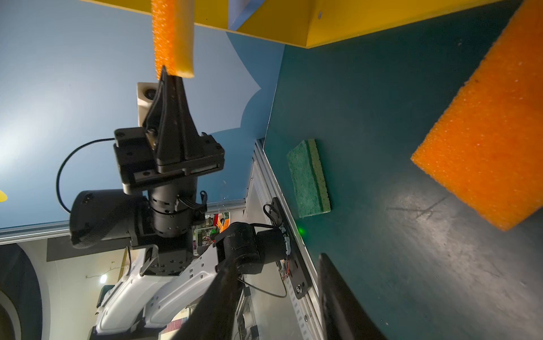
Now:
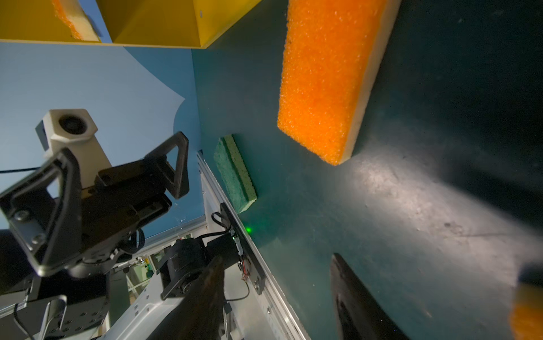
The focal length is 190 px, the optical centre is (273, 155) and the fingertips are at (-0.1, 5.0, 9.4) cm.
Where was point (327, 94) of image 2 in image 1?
[527, 155]
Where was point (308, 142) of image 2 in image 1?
[464, 193]
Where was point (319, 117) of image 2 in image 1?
[499, 173]
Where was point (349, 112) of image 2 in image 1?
out of view
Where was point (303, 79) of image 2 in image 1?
[486, 126]
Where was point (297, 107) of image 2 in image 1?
[458, 151]
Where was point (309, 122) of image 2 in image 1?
[475, 173]
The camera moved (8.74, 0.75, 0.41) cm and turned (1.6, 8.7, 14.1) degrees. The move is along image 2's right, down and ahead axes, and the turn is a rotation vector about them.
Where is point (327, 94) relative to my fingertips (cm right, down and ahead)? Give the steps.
Match in image 1: (527, 155)
Lens distortion: small
Without the rotation = (527, 155) rotated by (-1.6, -8.7, -14.1) degrees = (454, 111)
Disparity in x = 454 - 327 = 127 px
Pixels from centre = 454 - 273 = 181 px
Depth = (focal length * move right - pixels from centre * move ahead) / disparity = (190 * 8.74 - 181 * 0.41) / 127 = (1660.6 - 74.21) / 127 = 1586.39 / 127 = 12.5 cm
Right of the camera: about 3.6 cm
Down from the camera: about -3.7 cm
From the fingertips = (right, down, depth) - fingertips = (3.6, -3.7, 12.5) - (-0.1, 5.0, 9.4) = (3.7, -8.7, 3.1) cm
Between the fingers? no
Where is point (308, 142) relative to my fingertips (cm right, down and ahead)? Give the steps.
Match in image 1: (464, 193)
Lens distortion: small
Without the rotation = (464, 193) rotated by (-1.6, -8.7, -14.1) degrees = (417, 155)
Disparity in x = 417 - 308 = 109 px
Pixels from centre = 417 - 273 = 144 px
Depth = (focal length * move right - pixels from centre * move ahead) / disparity = (190 * 8.74 - 144 * 0.41) / 109 = (1660.6 - 59.04) / 109 = 1601.56 / 109 = 14.7 cm
Right of the camera = (x - centre x) * depth / focal length = (308 - 273) * 14.7 / 190 = 2.7 cm
Down from the camera = (y - centre y) * depth / focal length = (142 - 155) * 14.7 / 190 = -1.0 cm
From the fingertips = (right, down, depth) - fingertips = (2.7, -1.0, 14.7) - (-0.1, 5.0, 9.4) = (2.8, -6.0, 5.3) cm
Between the fingers? no
